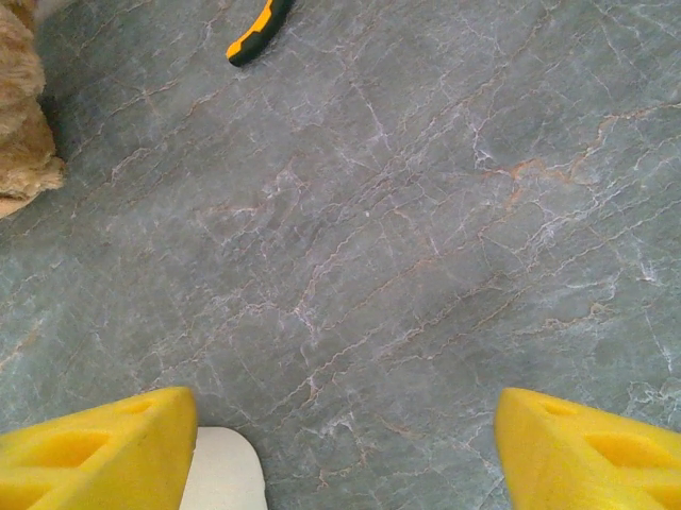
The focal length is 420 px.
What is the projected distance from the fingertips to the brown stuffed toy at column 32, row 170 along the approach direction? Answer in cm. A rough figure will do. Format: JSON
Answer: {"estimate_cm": 23}
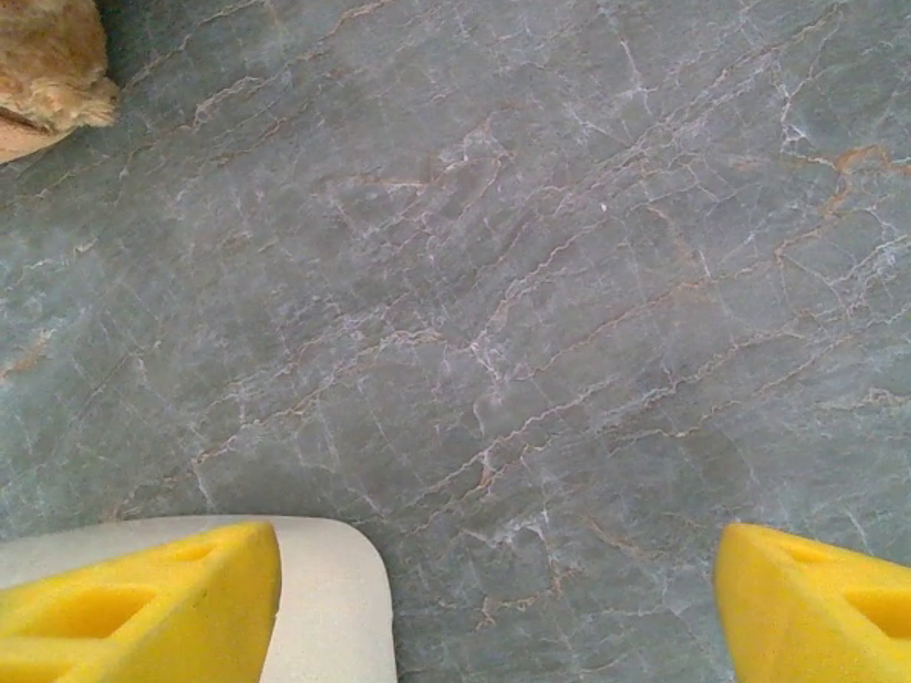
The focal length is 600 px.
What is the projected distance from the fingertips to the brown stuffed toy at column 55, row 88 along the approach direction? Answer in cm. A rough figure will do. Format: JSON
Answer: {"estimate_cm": 22}
